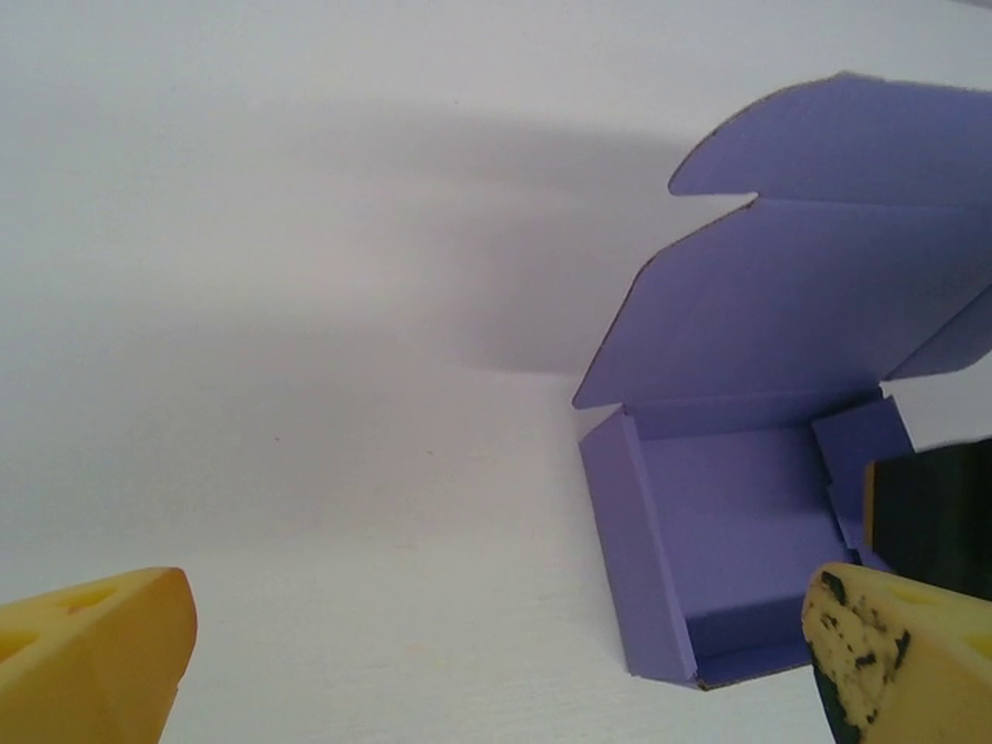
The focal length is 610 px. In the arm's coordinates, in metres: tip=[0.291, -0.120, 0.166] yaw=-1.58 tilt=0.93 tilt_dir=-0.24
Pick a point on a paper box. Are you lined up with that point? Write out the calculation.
Paper box: at (755, 337)
Going straight down, the gripper lands at: (382, 632)
Offset right in the image ≈ 0.117 m
Offset up in the image ≈ 0.098 m
Image right, in the arm's axes = (cos(yaw), sin(yaw)) = (cos(-1.58), sin(-1.58)) = (-0.009, -1.000)
Image up, in the arm's axes = (-sin(yaw), cos(yaw)) = (1.000, -0.009)
Move = offset right * image right + offset up * image up = 0.117 * (-0.009, -1.000) + 0.098 * (1.000, -0.009) = (0.097, -0.118) m
New position = tip + move = (0.291, -0.120) + (0.097, -0.118) = (0.388, -0.238) m
Length of the move = sqrt(0.097^2 + (-0.118)^2) = 0.153 m
Lined up (within 0.02 m)? 0.153 >= 0.02, so no
